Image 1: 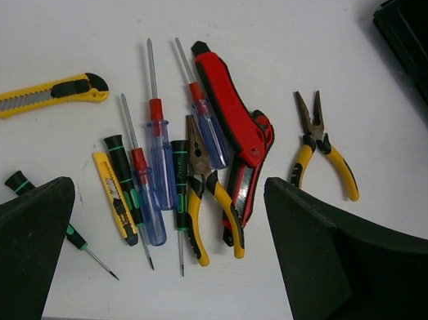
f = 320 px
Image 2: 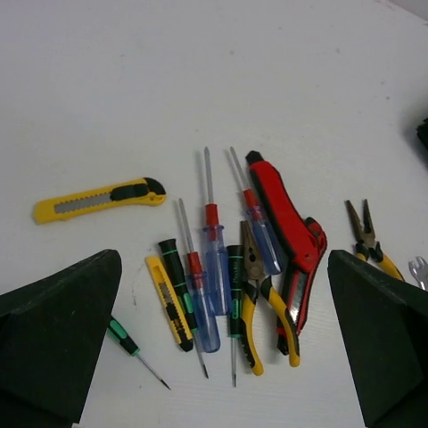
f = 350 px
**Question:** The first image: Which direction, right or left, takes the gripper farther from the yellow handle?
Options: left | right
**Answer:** left

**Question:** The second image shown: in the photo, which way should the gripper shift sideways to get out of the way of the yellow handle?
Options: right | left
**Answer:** right

